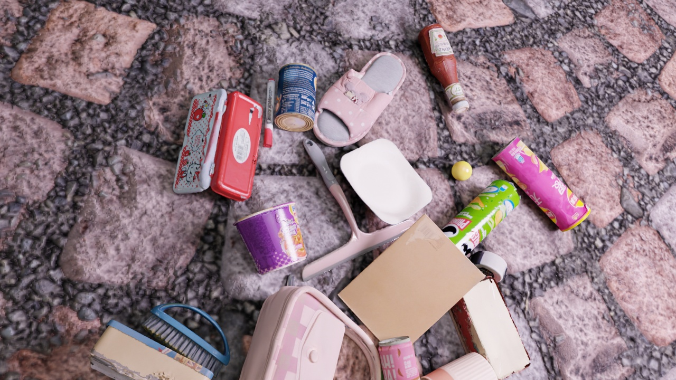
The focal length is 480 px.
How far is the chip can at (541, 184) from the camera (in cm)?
100.5
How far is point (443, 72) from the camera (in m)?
1.02
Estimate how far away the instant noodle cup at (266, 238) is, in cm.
80.6
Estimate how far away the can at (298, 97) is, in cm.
92.3
